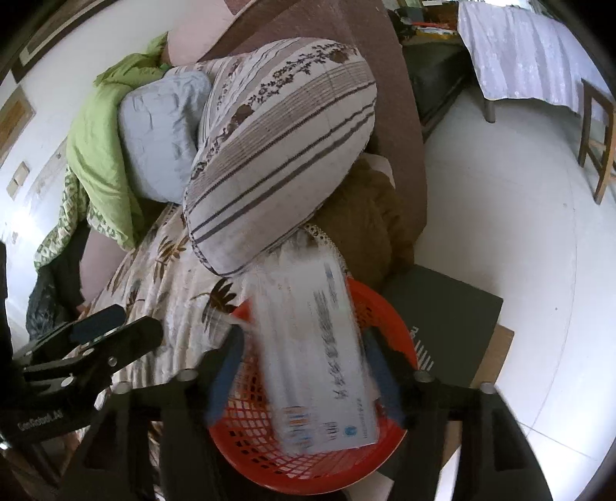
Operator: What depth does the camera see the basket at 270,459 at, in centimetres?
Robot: 16.7
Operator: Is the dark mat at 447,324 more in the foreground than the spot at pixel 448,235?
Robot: yes
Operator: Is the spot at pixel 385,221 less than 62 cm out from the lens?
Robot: yes
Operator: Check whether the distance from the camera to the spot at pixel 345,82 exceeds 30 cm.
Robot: no
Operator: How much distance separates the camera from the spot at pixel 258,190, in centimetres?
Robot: 21.4
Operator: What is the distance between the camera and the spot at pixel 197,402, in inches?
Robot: 2.5
